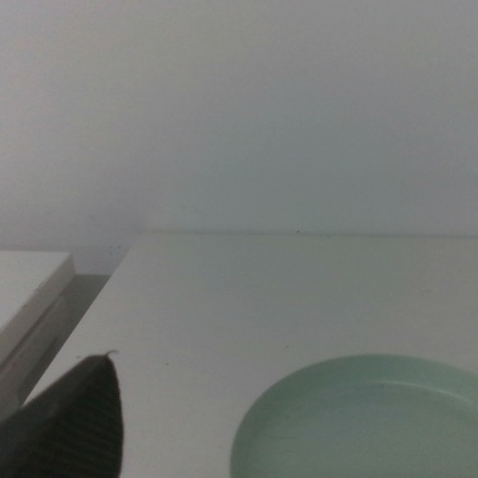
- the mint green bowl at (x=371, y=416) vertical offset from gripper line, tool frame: Down by 17.2 centimeters.
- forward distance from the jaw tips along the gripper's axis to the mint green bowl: 22.0 centimeters.
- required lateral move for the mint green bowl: Right.
